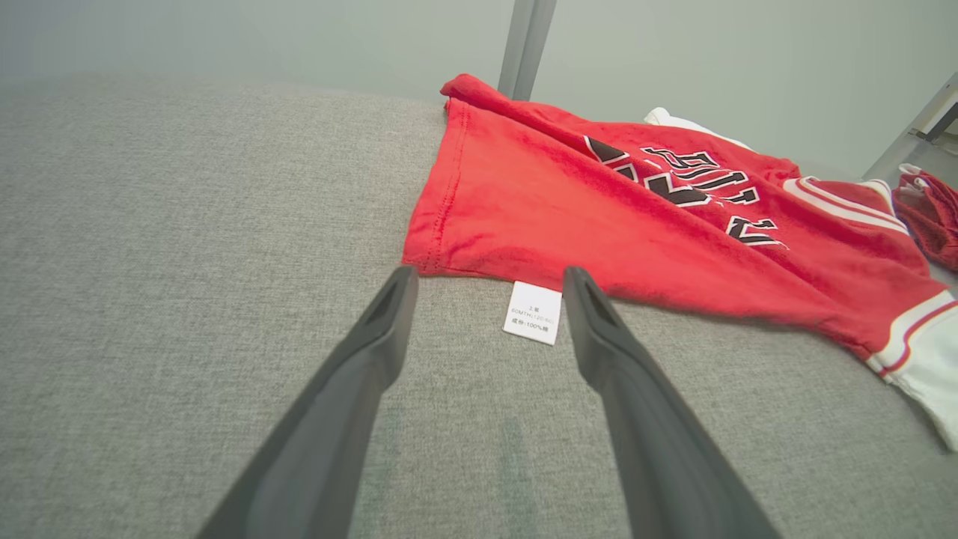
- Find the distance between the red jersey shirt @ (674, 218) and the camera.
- roughly 25.2 cm
